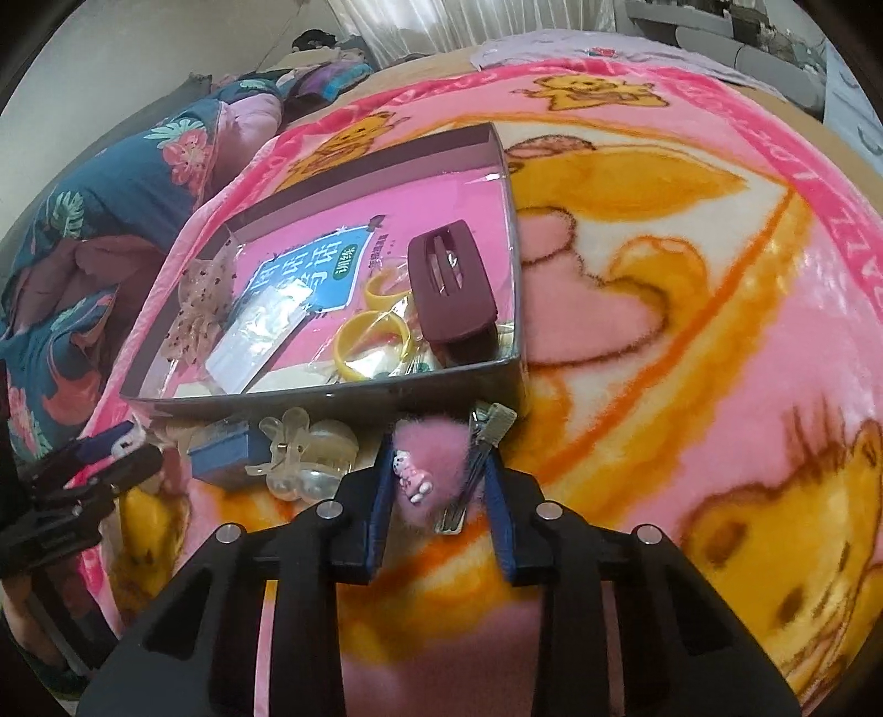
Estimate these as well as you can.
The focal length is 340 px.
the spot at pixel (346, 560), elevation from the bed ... 5.1 cm
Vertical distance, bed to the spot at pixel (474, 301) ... 2.5 cm
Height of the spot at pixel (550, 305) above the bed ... 0.0 cm
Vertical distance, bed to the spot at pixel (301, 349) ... 0.0 cm
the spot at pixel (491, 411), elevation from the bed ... 1.9 cm
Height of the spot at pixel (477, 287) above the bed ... 2.5 cm
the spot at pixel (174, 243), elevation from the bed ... 2.5 cm
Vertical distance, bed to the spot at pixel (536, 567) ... 3.9 cm
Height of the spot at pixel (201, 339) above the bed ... 1.5 cm
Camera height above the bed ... 12.0 cm
